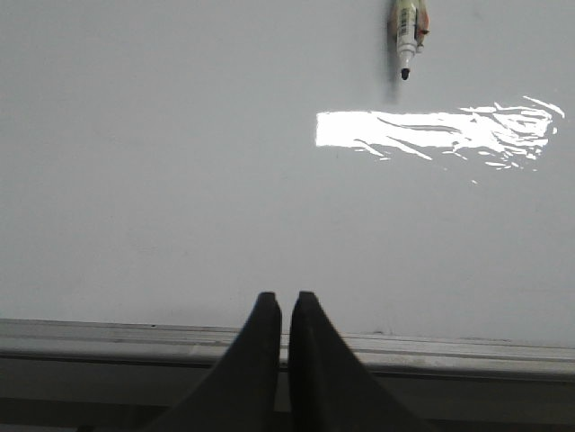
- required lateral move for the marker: Right.
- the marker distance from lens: 0.33 m.
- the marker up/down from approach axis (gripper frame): 0.08 m up.
